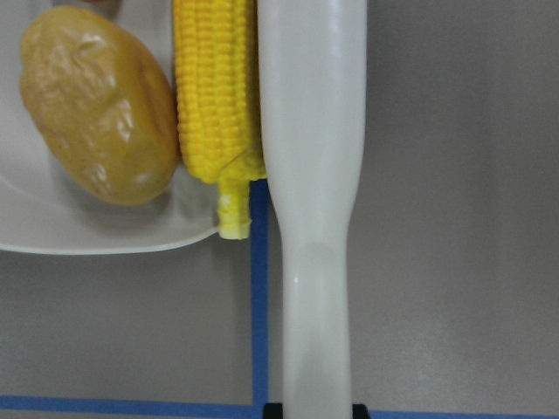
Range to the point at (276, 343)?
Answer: 243 millimeters or so.
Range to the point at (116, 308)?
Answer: 245 millimeters or so.
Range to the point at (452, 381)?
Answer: 241 millimeters or so.
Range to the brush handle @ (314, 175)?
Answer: 139 millimeters or so.
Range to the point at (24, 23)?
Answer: 216 millimeters or so.
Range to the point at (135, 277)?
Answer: 240 millimeters or so.
